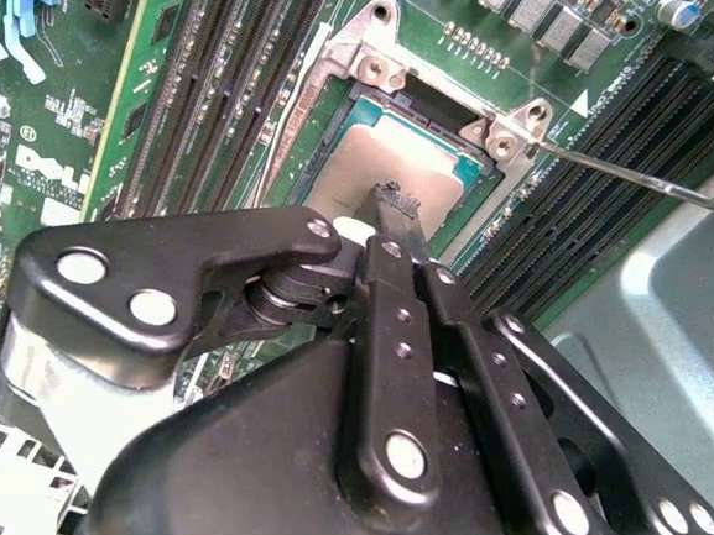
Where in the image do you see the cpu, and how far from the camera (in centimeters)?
[358, 171], 15.3 centimeters

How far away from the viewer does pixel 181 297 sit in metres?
0.07

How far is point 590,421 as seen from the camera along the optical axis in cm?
10.2

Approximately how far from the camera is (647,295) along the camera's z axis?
0.557ft

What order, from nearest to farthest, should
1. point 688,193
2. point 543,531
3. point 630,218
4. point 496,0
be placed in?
point 543,531 → point 688,193 → point 496,0 → point 630,218

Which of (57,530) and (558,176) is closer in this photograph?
(558,176)

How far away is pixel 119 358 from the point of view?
6.5 centimetres

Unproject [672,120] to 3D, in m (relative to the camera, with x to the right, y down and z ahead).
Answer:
(0.097, -0.045, 0.149)

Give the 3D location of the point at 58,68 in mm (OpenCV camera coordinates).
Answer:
(-91, -60, 144)

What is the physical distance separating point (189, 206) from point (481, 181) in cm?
10.1

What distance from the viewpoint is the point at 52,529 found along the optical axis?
0.22 m

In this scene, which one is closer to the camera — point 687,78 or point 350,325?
point 350,325

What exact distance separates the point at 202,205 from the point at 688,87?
6.12 inches

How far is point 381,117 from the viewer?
0.475 ft

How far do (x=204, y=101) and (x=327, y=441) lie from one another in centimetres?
11.6

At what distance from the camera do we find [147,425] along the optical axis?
6.7 cm

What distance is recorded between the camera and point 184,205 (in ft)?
0.56

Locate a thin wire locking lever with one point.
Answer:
(649,183)
